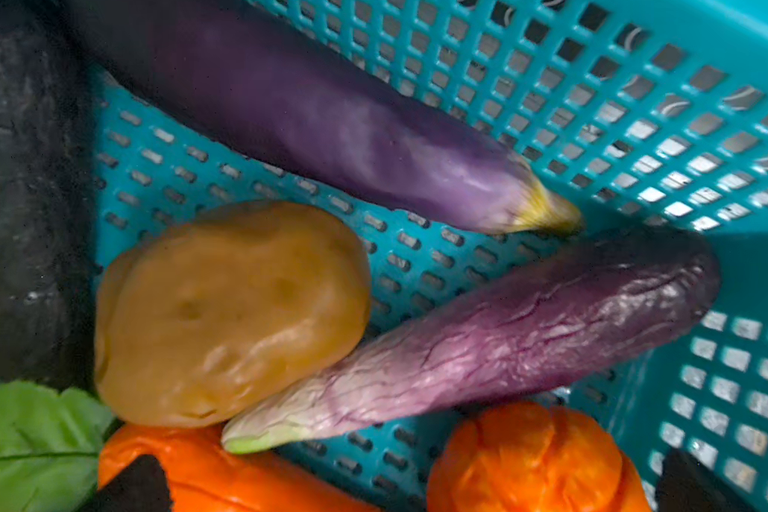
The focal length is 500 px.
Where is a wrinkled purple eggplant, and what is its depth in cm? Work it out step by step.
Pixel: (497, 334)
Opposite edges: (231, 451), (715, 254)
Size in the image = √((715 − 231)² + (451 − 254)²) = 523 px
Real size ≈ 17.0 cm
Depth = focal length × real size / size in the image = 500 × 17.0 / 523 = 16.3 cm
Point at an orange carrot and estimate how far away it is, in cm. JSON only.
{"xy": [281, 510], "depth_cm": 16.3}
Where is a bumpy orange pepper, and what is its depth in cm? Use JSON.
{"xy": [537, 498], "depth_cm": 14.0}
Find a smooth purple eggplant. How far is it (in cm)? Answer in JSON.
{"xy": [281, 87], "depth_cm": 16.4}
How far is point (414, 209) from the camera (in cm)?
17.9
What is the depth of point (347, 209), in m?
0.205
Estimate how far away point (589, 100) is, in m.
0.152
